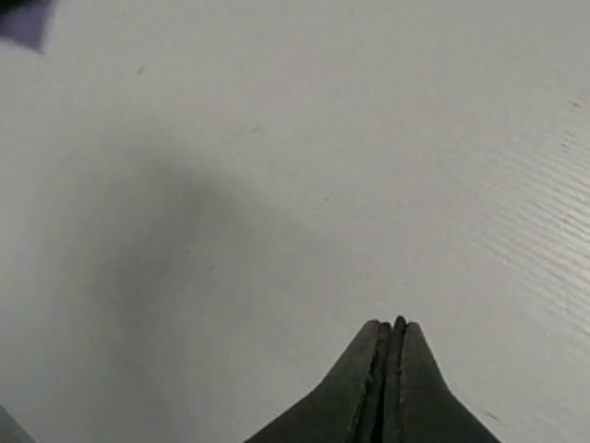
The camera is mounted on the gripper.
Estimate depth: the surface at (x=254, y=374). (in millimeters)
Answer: 387 mm
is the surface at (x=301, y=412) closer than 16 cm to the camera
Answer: Yes
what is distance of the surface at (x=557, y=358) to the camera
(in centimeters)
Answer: 31.6 cm
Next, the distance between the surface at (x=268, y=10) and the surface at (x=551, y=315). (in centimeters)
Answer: 24.7 cm
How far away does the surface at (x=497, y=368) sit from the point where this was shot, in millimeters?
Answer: 328 mm
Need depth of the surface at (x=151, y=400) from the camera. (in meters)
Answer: 0.413 m
